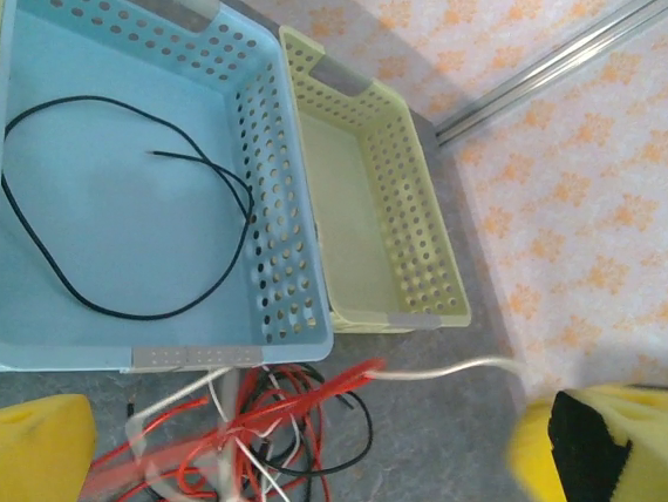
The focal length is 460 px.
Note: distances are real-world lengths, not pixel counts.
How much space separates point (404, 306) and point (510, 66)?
475 mm

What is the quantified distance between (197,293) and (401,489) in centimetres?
26.8

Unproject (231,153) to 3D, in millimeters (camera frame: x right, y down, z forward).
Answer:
(-98, -93, 433)

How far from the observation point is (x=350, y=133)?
60.4cm

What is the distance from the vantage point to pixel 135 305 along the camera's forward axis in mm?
313

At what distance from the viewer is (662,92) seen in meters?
0.66

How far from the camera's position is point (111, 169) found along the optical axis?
0.34 m

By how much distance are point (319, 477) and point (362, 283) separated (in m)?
0.20

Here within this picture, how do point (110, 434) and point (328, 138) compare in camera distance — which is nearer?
point (110, 434)

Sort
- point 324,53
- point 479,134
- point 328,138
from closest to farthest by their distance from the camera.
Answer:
point 324,53
point 328,138
point 479,134

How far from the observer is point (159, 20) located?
36.7 cm

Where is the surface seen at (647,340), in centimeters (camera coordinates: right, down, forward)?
(41.4, 11.8, 62.4)

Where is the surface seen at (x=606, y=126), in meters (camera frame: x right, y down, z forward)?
(0.406, -0.187, 0.698)

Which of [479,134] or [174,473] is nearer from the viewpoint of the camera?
[174,473]

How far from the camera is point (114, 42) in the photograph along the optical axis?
37.3 cm

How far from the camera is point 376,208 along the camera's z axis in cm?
57.8

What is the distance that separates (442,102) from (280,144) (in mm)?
510

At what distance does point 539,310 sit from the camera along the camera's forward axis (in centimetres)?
72.4

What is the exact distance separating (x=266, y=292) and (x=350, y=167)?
26.0 cm

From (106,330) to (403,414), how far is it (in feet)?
1.02

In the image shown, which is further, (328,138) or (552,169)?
(552,169)

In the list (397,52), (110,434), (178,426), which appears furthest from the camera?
(397,52)

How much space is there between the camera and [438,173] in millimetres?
777
